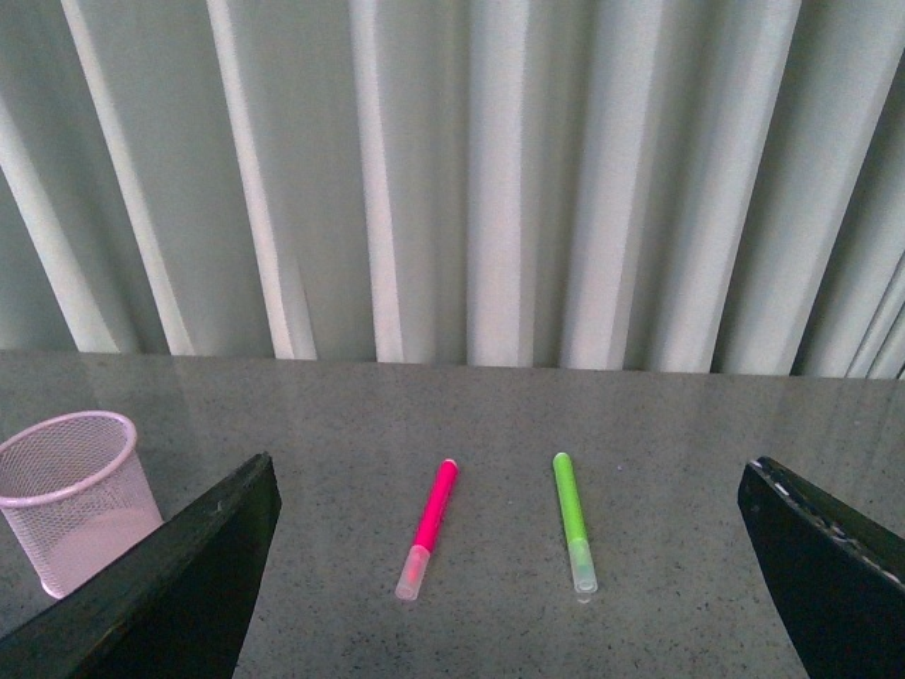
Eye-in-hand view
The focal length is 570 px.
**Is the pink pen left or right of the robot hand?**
left

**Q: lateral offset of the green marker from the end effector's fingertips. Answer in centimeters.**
8 right

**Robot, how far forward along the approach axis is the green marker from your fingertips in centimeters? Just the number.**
23

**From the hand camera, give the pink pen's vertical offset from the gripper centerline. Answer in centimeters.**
26 down

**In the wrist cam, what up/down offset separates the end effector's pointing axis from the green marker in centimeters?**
26 down

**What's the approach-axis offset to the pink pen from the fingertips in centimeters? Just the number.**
22

